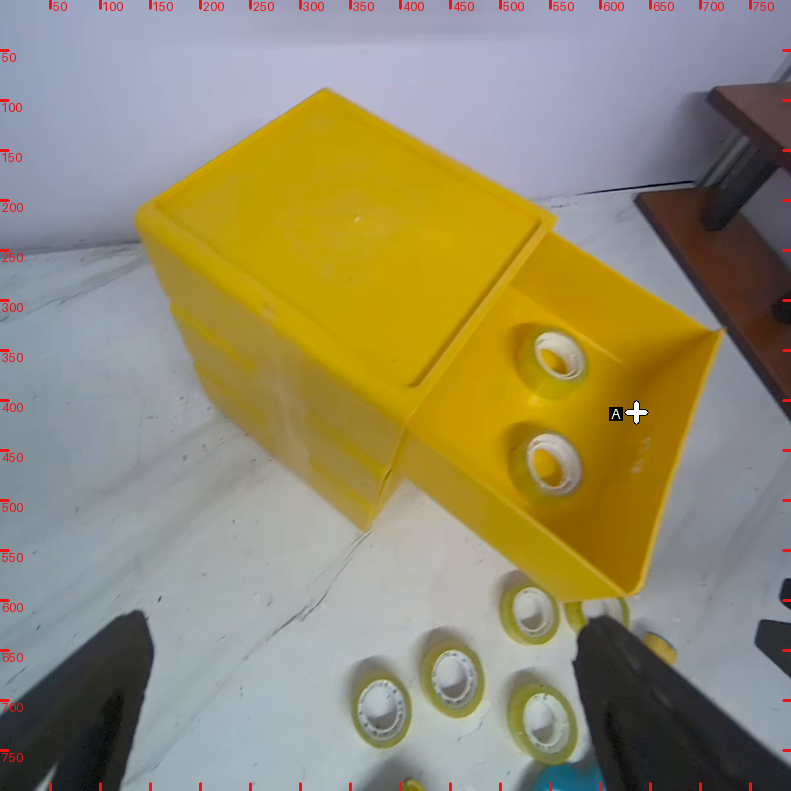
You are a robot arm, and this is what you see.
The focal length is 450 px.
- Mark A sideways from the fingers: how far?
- right by 19.0 cm
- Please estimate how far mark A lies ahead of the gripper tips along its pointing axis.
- 21.3 cm
